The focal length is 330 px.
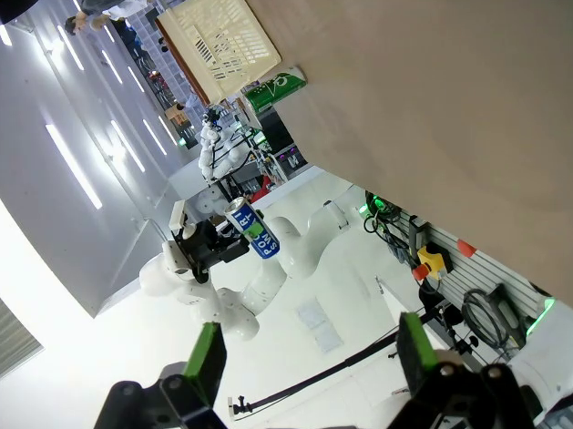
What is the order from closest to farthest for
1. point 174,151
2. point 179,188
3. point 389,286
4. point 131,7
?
1. point 389,286
2. point 131,7
3. point 179,188
4. point 174,151

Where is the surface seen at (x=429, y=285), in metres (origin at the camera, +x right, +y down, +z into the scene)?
(0.487, 0.240, 1.026)

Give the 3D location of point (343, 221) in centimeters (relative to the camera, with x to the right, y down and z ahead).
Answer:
(18.4, 2.3, 103.8)

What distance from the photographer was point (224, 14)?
649mm

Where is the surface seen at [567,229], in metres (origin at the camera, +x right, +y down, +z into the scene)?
(0.258, 0.013, 0.221)

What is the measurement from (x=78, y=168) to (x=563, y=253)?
356.1 cm

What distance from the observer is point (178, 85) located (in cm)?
687.9

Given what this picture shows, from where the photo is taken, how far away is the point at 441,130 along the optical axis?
1.139 feet

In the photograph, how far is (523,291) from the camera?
0.514 meters

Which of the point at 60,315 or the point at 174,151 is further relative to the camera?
the point at 174,151

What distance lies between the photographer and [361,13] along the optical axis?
0.336 meters

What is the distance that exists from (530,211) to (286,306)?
209.5cm

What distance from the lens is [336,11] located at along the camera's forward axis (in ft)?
1.245

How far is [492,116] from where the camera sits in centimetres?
25.3

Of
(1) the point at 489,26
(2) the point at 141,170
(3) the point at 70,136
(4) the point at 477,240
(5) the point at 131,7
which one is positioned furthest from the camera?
(2) the point at 141,170

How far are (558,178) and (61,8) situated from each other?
6206 mm

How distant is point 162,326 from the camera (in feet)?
6.528

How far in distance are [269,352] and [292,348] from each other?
0.185 meters

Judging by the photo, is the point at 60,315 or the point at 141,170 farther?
the point at 141,170

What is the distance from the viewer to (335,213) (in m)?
1.042

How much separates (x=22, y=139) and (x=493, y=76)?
3076 millimetres

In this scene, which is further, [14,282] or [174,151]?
[174,151]

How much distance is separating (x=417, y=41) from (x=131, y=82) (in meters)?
7.619
